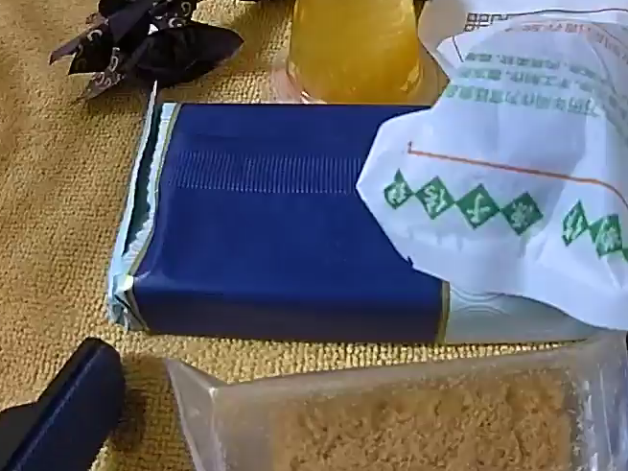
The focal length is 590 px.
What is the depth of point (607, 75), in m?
0.087
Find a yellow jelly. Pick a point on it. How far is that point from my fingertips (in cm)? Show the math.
Where the fingertips would meet: pixel (354, 335), depth ≈ 13.1 cm
Yellow jelly: pixel (353, 47), depth ≈ 13.8 cm
Forward = object depth − fingertip depth = 13.8 − 13.1 = 0.7 cm
Right of the fingertips ≈ 0.0 cm
Down from the fingertips ≈ -6.6 cm
Straight-line distance = √(forward² + right² + down²) = √(0.7² + 0.0² + (-6.6)²) = 6.6 cm
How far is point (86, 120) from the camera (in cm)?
15.3
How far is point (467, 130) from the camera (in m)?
0.088
